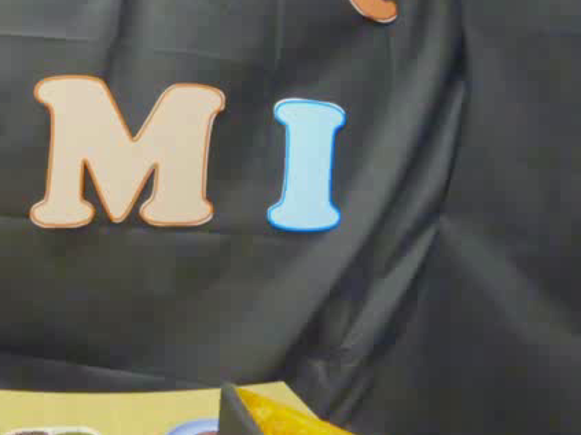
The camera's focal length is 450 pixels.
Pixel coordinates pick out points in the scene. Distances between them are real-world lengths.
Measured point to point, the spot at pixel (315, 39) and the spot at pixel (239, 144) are 33.8 cm apart.
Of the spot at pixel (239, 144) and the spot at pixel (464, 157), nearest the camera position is the spot at pixel (239, 144).
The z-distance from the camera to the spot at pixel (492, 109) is 101.9 cm.
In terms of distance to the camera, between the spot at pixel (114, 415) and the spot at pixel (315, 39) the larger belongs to the spot at pixel (315, 39).
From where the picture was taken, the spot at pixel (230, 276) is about 91.2 cm away.
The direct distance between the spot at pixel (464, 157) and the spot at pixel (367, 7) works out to 46.7 cm.
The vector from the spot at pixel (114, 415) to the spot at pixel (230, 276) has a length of 39.0 cm.
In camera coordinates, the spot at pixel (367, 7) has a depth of 100.0 cm.
